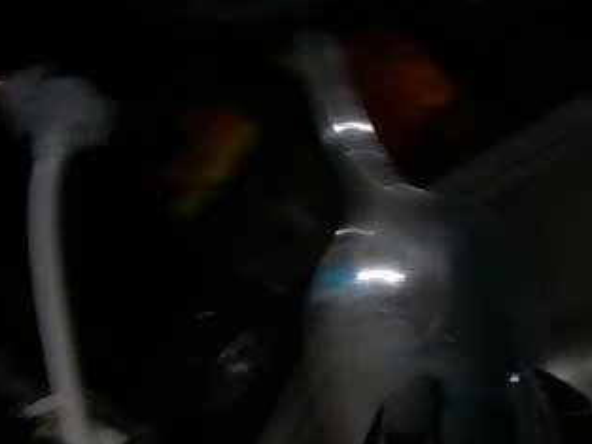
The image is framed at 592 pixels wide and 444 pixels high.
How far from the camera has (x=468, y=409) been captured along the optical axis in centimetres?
10.7

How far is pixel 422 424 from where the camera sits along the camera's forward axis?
0.284 ft

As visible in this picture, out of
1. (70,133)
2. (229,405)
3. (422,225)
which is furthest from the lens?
(229,405)

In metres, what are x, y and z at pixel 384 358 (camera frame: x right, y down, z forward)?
(0.014, 0.022, 0.125)

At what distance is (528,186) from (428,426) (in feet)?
1.482

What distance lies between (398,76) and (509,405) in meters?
0.523

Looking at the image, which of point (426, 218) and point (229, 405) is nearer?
point (426, 218)

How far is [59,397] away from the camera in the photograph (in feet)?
1.342

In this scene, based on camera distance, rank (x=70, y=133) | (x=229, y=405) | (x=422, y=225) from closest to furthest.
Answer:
1. (x=422, y=225)
2. (x=70, y=133)
3. (x=229, y=405)

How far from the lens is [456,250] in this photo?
0.119 m

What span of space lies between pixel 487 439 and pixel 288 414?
0.422 meters

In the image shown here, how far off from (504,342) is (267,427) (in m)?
0.420

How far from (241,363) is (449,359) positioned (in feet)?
1.583

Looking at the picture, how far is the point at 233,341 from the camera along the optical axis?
611mm

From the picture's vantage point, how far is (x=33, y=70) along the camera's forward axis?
1.567 feet

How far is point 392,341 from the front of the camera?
4.86 inches

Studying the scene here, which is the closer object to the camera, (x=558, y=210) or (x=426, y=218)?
(x=426, y=218)

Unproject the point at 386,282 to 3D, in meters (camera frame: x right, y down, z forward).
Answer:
(0.015, 0.010, 0.125)

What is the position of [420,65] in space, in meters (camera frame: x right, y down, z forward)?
(0.096, -0.121, 0.603)

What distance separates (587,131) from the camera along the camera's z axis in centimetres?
46.7

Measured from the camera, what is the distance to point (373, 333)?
12.6 centimetres

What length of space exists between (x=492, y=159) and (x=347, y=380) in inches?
16.36

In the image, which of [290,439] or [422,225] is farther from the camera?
[290,439]
